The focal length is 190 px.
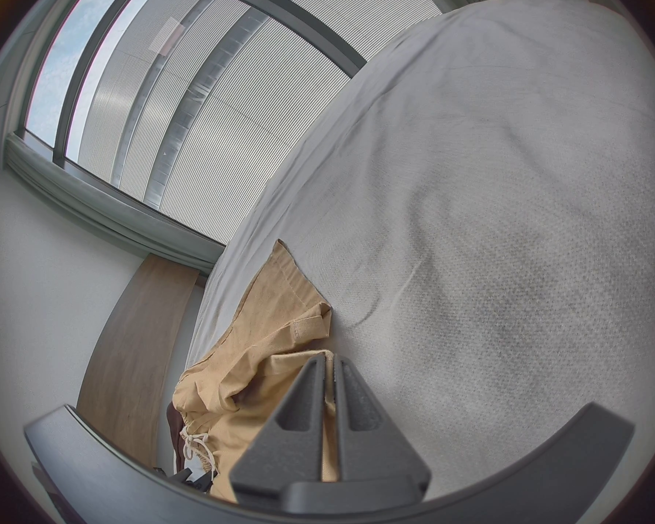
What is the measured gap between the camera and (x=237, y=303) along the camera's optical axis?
39.4 cm

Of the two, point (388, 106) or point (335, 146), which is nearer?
point (388, 106)

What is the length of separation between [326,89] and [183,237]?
1.219 m

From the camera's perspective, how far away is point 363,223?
174mm

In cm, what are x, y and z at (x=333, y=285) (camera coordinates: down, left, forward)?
(2.1, -0.5, 17.1)

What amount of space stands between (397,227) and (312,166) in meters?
0.328

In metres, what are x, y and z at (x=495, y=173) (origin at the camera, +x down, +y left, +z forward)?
(-0.056, -0.107, 0.089)

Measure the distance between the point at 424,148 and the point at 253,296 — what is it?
320 mm

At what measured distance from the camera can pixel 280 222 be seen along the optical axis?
15.24 inches

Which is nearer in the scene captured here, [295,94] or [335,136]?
[335,136]

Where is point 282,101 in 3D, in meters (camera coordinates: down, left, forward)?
(-0.845, 0.239, 0.799)

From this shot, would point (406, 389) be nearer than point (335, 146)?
Yes

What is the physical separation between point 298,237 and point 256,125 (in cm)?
95.6

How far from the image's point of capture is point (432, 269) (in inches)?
4.14

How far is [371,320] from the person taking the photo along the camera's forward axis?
124mm

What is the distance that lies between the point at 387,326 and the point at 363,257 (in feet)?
0.200

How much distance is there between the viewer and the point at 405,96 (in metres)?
0.218

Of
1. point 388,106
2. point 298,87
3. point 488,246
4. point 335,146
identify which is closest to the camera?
point 488,246

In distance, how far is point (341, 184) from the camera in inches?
9.66

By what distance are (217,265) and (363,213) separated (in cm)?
113.5

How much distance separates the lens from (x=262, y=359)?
121 mm

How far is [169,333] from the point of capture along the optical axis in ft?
2.666

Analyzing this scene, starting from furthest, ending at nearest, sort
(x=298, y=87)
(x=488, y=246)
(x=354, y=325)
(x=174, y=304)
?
(x=174, y=304)
(x=298, y=87)
(x=354, y=325)
(x=488, y=246)
